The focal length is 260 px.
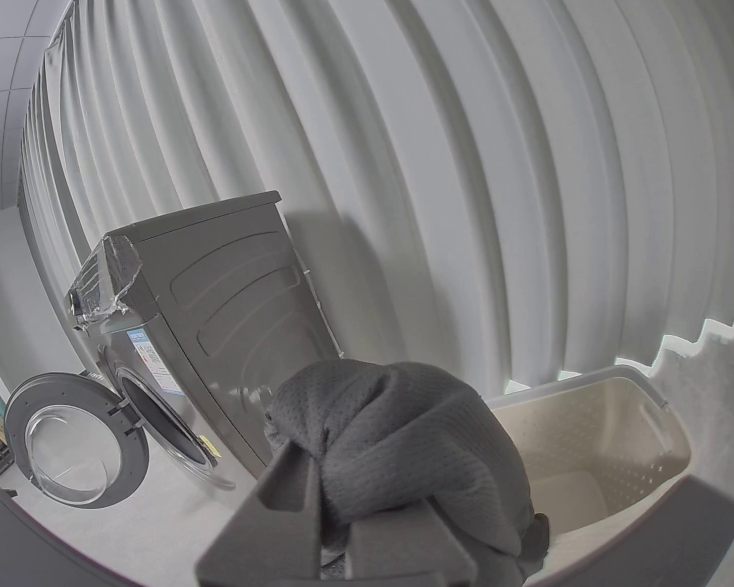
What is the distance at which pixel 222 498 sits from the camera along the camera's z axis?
0.584m

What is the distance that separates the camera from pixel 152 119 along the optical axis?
617mm

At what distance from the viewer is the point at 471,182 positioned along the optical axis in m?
0.562

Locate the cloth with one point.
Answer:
(408,453)

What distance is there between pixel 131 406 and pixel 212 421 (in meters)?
0.499

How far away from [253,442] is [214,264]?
1.008ft

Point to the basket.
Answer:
[604,453]

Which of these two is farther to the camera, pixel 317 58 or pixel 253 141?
pixel 253 141

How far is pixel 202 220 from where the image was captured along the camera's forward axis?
1.157 feet

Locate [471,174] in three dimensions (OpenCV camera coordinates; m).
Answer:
(0.255, -0.279, 0.563)

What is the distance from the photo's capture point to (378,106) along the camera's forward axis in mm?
577

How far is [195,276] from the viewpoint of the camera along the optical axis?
13.08 inches

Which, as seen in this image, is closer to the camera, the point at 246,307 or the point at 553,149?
the point at 246,307

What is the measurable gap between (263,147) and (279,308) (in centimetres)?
45.1

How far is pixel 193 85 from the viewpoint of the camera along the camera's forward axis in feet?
1.803

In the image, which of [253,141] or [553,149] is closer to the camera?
[553,149]

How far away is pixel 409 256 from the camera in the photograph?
0.710 metres

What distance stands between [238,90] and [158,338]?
695mm

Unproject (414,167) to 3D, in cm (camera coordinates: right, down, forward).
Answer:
(12.8, -31.8, 61.0)
